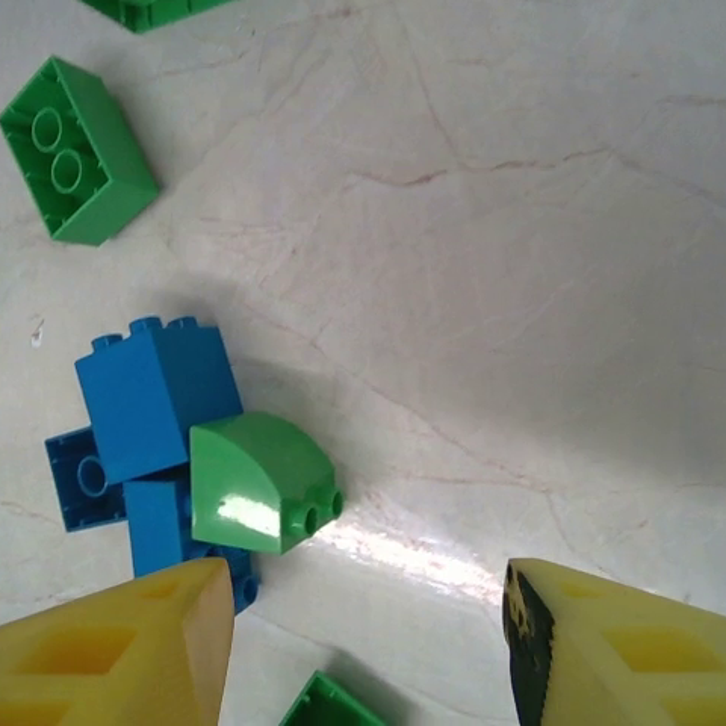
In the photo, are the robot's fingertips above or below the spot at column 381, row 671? The robot's fingertips appear above the spot at column 381, row 671 in the photo.
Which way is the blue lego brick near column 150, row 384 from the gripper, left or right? Left for the blue lego brick near column 150, row 384.
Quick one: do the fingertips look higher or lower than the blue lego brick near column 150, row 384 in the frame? The fingertips are lower in the frame.
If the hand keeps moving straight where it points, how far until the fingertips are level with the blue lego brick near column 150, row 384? Something like 0.077 meters.
